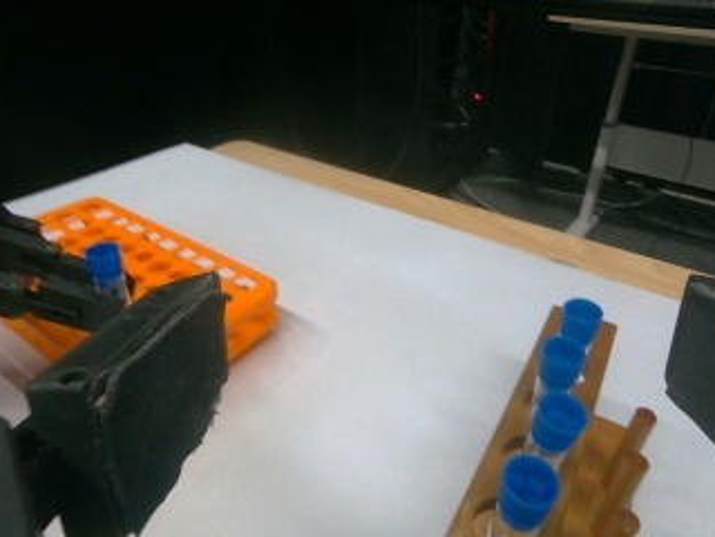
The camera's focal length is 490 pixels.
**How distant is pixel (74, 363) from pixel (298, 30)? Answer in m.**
Roughly 1.7 meters.

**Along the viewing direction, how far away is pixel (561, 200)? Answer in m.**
Roughly 1.9 meters.

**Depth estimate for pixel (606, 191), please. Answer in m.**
Roughly 2.0 meters.

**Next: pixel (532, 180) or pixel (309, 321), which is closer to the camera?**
Pixel (309, 321).

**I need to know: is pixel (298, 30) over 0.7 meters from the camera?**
Yes.

